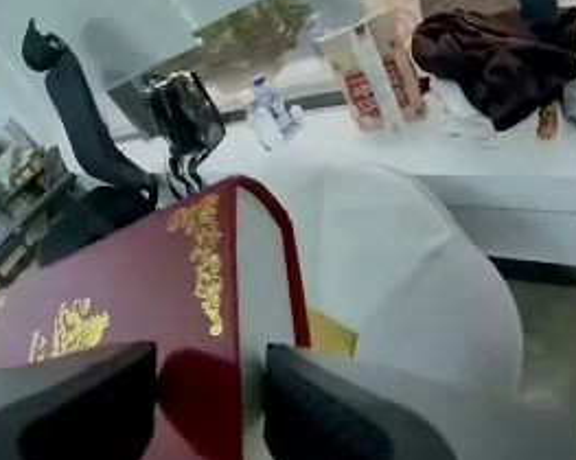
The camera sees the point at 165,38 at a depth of ninety-two centimetres.
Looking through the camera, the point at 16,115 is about one hundred eighty-four centimetres away.
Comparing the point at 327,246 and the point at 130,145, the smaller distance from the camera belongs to the point at 327,246.
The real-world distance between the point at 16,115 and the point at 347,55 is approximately two hundred forty-seven centimetres.
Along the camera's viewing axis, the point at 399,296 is sixty centimetres out.
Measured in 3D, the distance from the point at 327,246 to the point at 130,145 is one hundred fifty-six centimetres.
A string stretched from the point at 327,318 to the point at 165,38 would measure ninety-seven centimetres.
